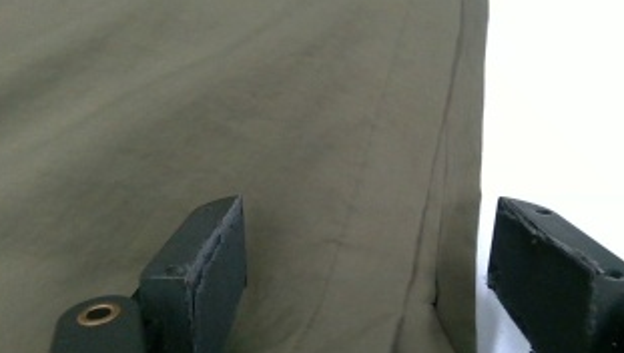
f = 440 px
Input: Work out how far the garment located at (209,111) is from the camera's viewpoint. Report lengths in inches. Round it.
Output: 5 in
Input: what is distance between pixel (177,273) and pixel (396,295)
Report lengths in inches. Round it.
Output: 2 in
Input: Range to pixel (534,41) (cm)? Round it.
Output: 15 cm
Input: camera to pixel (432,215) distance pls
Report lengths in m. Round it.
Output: 0.10 m
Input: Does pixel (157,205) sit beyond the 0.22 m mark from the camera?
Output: no
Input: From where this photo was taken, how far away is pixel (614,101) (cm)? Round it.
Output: 14 cm
